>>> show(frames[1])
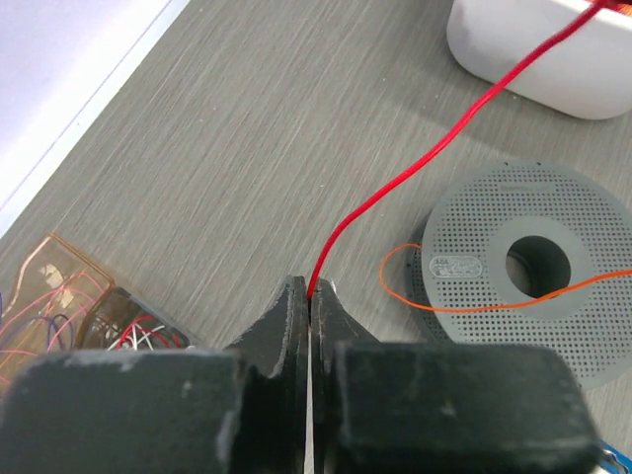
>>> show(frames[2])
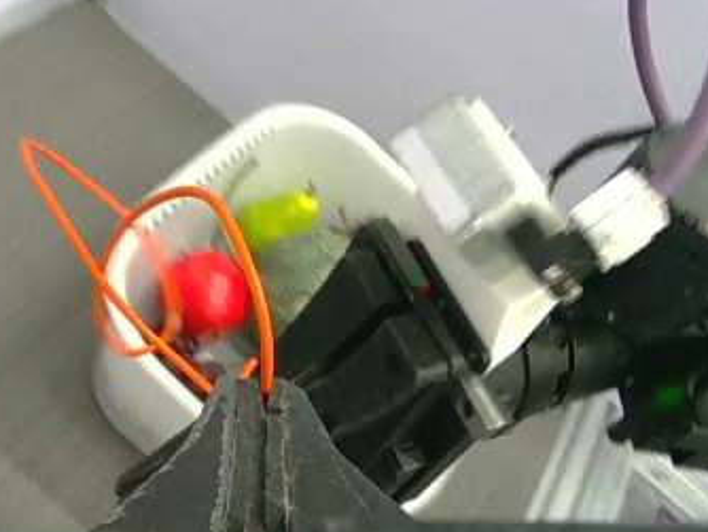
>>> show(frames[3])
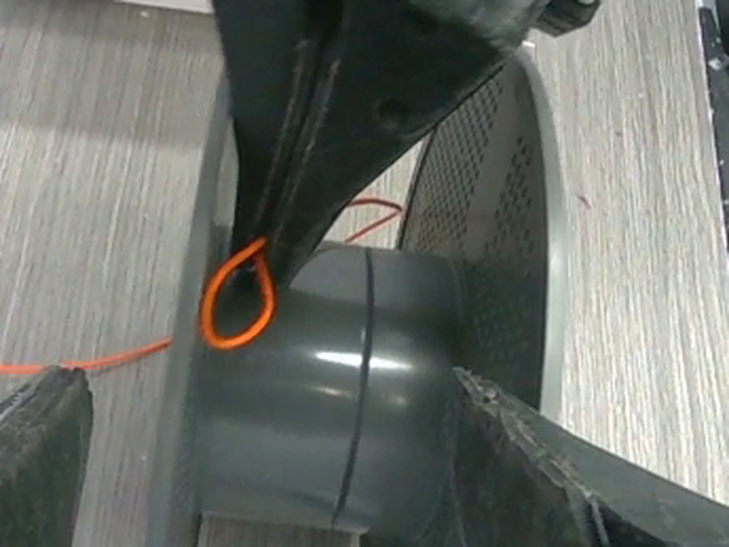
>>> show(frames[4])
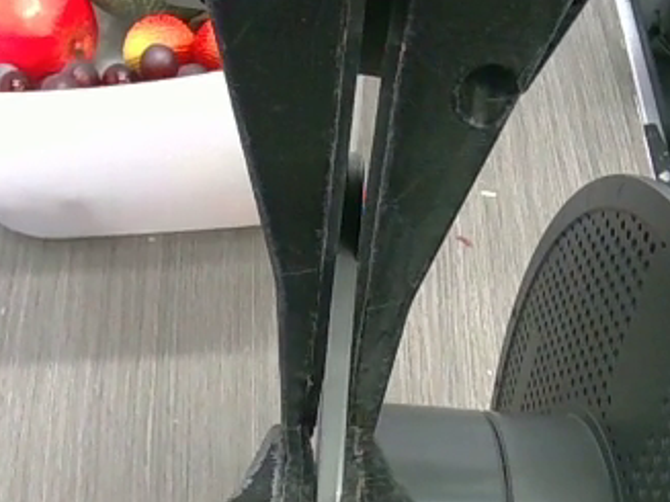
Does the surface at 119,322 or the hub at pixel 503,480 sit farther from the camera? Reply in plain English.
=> Of the surface at 119,322 and the hub at pixel 503,480, the more distant from the viewpoint is the surface at 119,322.
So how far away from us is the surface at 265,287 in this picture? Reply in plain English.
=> The distance from the camera to the surface at 265,287 comes out to 0.445 metres.
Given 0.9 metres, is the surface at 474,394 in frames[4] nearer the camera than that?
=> yes
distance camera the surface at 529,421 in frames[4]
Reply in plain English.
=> The z-distance from the camera to the surface at 529,421 in frames[4] is 0.188 metres.
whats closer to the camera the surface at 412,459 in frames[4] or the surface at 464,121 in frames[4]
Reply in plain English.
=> Of the surface at 412,459 in frames[4] and the surface at 464,121 in frames[4], the one in front from the camera's view is the surface at 464,121 in frames[4].
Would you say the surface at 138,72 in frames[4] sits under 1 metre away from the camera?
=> yes
